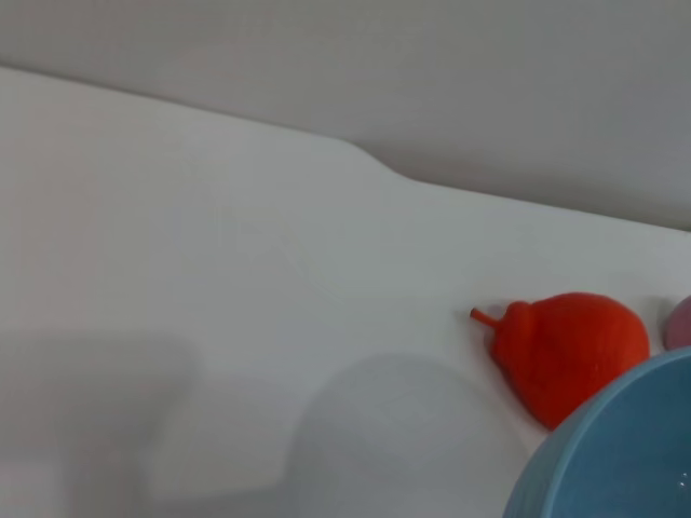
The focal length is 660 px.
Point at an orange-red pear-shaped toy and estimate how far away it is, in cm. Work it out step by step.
Location: (559, 345)
Edge pixels: (505, 375), (608, 298)
Apparent size = √((608 - 505)² + (375 - 298)²) = 129 px
Real size ≈ 7.4 cm
Distance = focal length · real size / apparent size = 660 · 7.4 / 129 = 37.9 cm
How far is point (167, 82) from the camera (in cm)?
38.3
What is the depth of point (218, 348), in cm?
32.9
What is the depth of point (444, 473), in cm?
34.6
